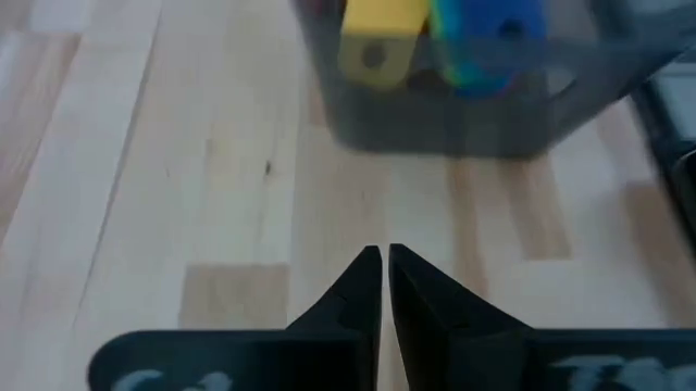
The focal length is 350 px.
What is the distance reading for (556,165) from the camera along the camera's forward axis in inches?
7.02

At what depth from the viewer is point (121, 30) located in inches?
8.52

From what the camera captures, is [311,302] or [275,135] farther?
[275,135]

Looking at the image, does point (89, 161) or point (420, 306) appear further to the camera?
point (89, 161)

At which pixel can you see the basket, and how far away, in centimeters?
(457, 109), 15.0 centimeters

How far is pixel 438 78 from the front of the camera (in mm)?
138

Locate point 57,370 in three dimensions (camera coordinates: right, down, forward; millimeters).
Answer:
(-120, 70, 142)

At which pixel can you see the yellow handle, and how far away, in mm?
(377, 47), 140 mm

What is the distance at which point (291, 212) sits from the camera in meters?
0.168

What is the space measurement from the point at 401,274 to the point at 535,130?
114 mm

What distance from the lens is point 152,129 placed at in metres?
0.187

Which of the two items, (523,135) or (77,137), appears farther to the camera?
(77,137)

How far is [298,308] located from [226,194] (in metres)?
0.066

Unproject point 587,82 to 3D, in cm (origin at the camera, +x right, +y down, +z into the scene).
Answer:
(8.6, -4.3, 12.7)

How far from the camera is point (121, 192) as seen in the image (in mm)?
173

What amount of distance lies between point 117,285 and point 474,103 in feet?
0.569

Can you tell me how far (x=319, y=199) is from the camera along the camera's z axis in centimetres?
17.1

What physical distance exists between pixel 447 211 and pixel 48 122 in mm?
217

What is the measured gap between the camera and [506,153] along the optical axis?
17.7 cm
